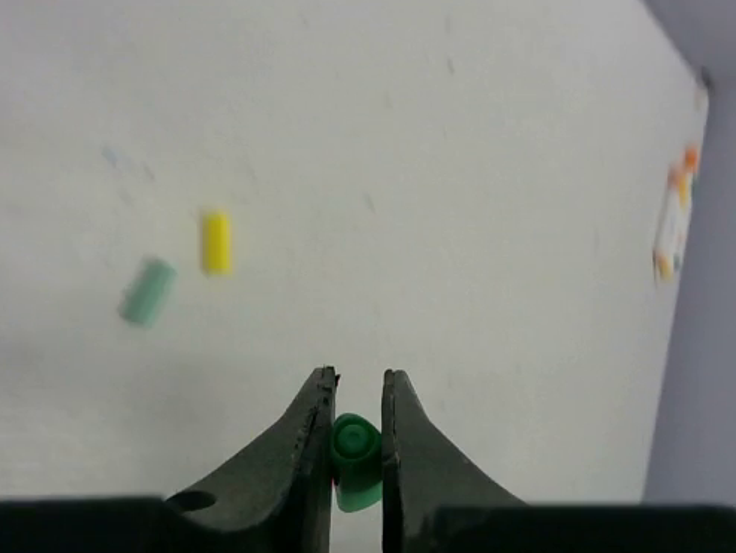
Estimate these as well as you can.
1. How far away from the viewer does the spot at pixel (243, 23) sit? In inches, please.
Roughly 12.3 in.
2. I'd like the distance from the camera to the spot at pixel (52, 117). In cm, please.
Roughly 25.6 cm.
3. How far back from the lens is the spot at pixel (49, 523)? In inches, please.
Roughly 1.3 in.
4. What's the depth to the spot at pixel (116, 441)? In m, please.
Roughly 0.280 m.
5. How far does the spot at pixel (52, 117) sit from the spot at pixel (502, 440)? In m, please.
Roughly 0.403 m.
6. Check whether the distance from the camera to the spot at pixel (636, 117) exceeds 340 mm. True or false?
True.
